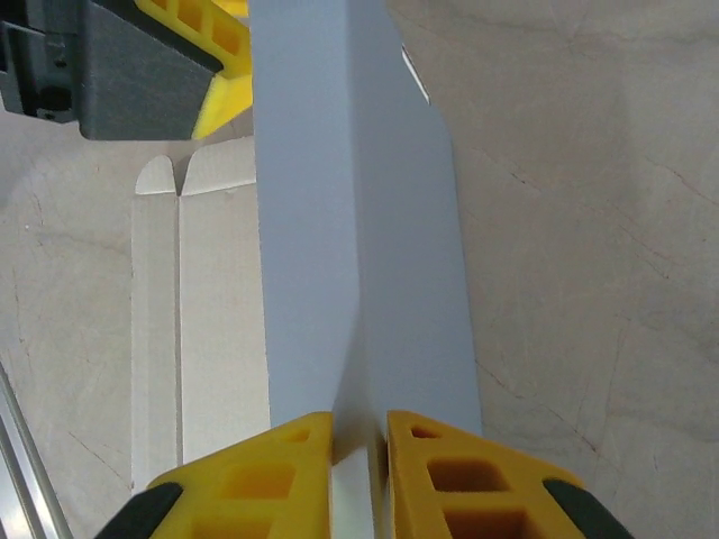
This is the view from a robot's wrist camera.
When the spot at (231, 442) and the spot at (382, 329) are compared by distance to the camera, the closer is the spot at (382, 329).
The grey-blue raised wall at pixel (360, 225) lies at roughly 96 mm from the camera.
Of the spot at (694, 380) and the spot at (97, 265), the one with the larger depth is the spot at (97, 265).
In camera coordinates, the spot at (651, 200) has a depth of 194 mm.
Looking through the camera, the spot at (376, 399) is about 93 mm away.
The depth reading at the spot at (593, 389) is 192 mm.
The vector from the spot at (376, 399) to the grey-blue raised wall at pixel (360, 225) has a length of 37 mm.
